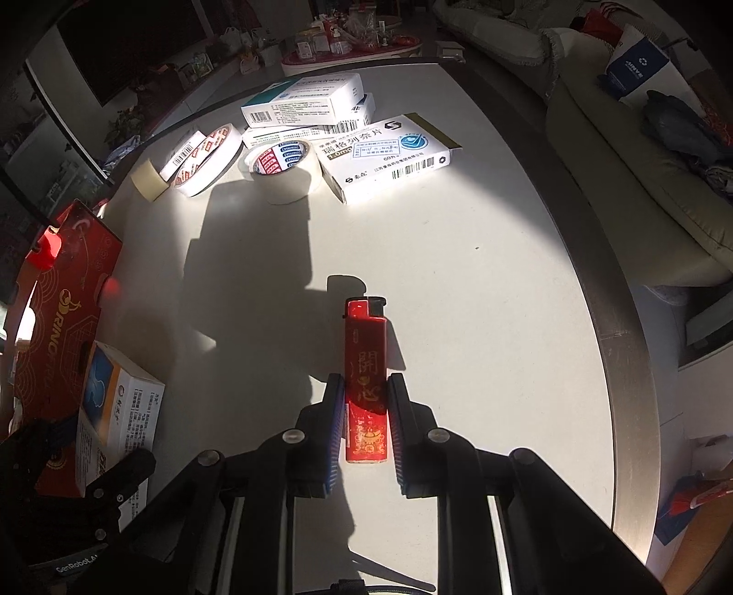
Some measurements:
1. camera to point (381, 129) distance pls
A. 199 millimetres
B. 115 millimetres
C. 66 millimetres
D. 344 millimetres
A.
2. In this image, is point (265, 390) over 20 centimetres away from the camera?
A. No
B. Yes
A.
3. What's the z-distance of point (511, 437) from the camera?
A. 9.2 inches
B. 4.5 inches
B.
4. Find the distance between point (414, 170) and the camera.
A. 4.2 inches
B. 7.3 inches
B.
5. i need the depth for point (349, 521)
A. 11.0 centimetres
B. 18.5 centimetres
A.
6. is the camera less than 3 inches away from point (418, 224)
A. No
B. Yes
A.
